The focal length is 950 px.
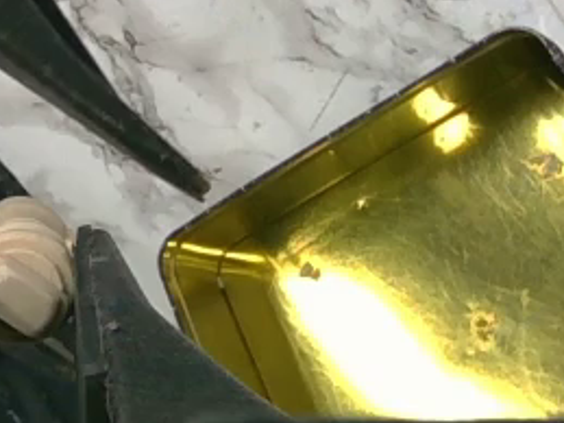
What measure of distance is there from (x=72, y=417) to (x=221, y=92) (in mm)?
175

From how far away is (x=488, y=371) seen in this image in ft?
1.252

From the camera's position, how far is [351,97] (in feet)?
1.392

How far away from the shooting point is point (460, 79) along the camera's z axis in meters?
0.365

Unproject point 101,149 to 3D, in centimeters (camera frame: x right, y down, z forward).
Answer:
(-9.3, -3.2, 48.2)

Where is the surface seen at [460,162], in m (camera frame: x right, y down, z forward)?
(0.067, -0.020, 0.395)

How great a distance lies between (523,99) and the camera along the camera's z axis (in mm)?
387

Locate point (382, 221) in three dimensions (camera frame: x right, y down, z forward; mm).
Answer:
(38, 3, 407)

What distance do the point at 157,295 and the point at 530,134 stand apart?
0.180 m

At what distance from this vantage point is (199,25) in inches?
18.29

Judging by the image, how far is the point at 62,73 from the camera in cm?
18.3

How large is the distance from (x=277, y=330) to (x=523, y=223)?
0.355 ft

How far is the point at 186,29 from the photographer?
0.468 m

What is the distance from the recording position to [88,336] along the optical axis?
98 mm

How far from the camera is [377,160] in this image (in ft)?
1.345
